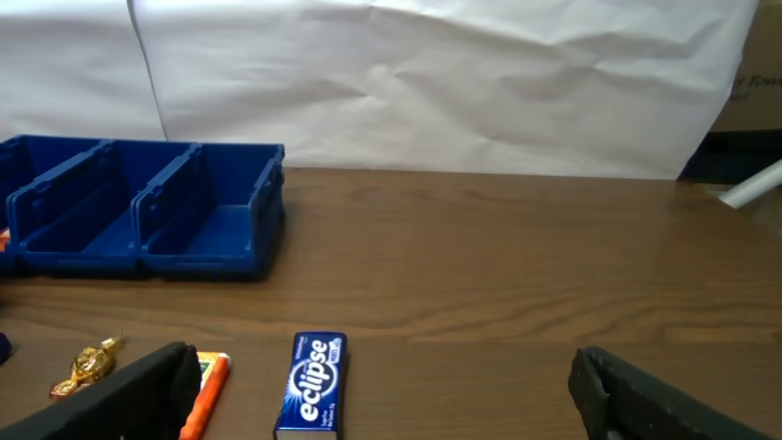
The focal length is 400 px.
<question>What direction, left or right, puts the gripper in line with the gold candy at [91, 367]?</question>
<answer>Left</answer>
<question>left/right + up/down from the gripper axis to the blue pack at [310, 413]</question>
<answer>Left by 5 cm and down by 14 cm</answer>
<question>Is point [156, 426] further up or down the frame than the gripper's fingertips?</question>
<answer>Down</answer>
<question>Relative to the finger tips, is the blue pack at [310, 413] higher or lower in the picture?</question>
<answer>Lower</answer>
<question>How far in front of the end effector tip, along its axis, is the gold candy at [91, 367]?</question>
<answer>12 cm</answer>
